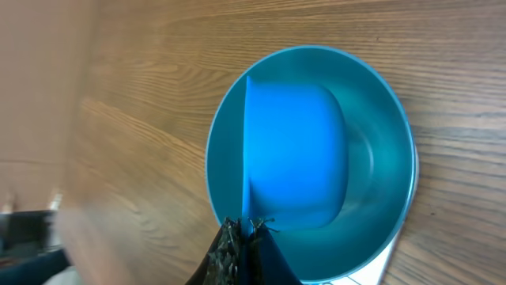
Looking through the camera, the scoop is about 10.9 centimeters away.
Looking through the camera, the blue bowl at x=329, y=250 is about 19.1 centimeters away.
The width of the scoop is 4.6 centimeters.
